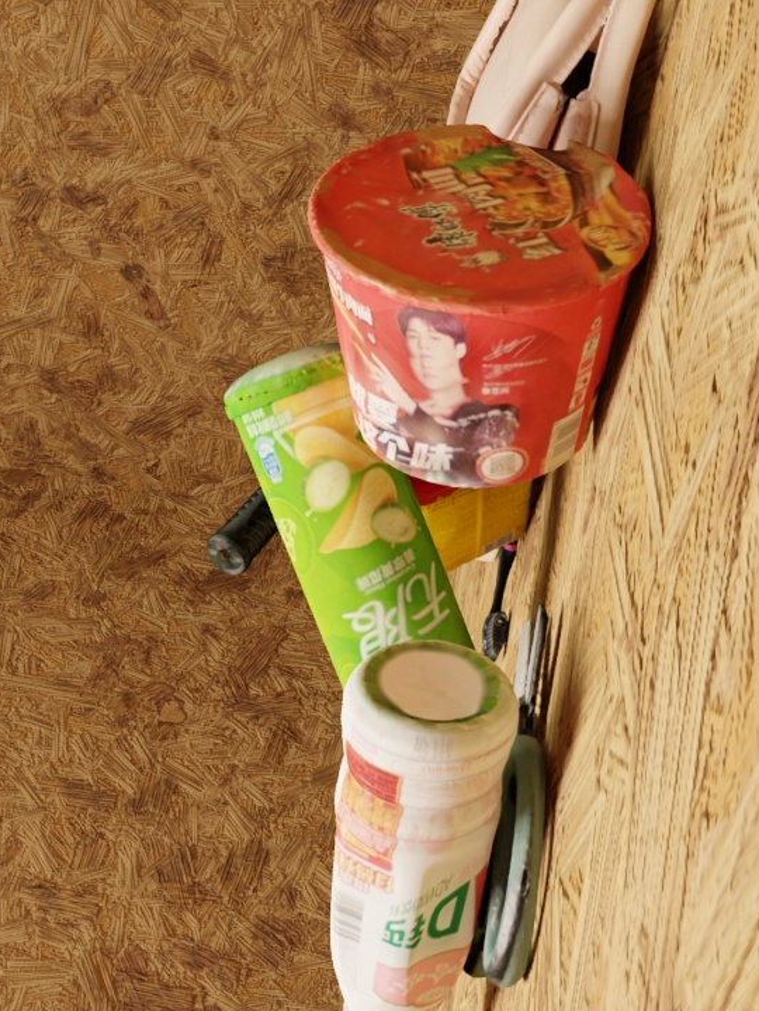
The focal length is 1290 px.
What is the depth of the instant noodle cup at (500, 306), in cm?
54.7
